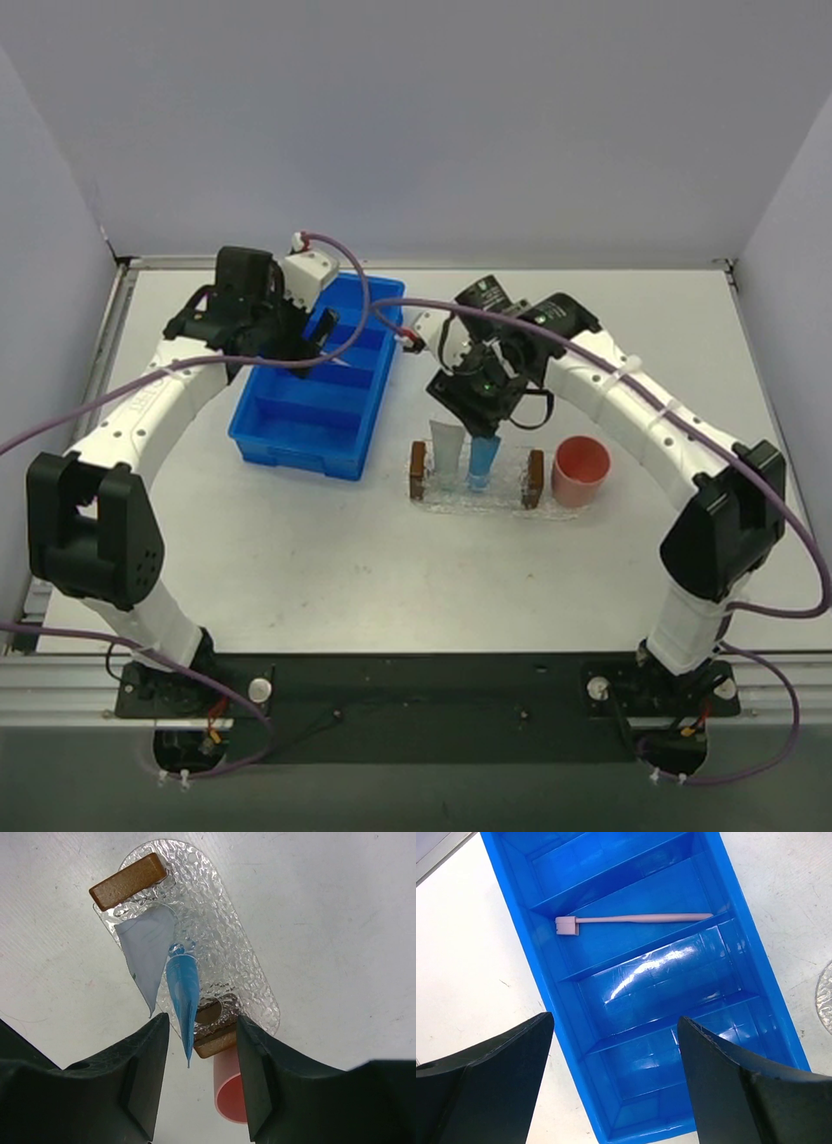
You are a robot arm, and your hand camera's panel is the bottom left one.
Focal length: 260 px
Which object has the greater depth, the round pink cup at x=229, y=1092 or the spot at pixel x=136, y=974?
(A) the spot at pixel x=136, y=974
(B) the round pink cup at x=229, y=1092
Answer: B
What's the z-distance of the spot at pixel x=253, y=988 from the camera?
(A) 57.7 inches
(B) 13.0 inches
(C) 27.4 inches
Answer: B
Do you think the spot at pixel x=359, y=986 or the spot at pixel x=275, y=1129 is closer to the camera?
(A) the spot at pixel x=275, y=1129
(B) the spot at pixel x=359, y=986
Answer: A
